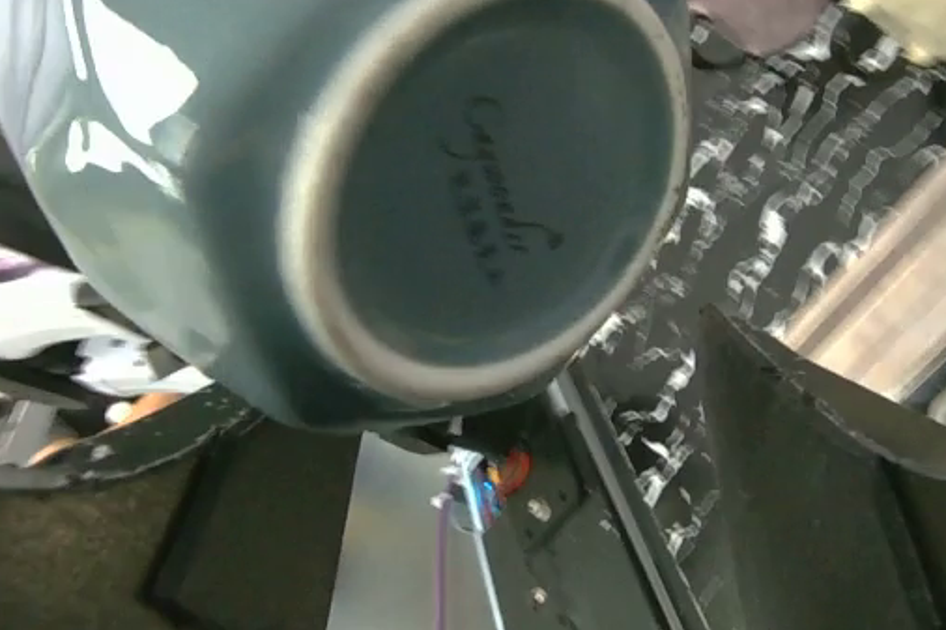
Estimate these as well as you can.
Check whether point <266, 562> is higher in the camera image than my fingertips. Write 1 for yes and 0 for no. 0
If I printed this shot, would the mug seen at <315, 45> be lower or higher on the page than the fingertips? higher
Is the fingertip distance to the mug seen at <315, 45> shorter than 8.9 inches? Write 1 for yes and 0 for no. 1
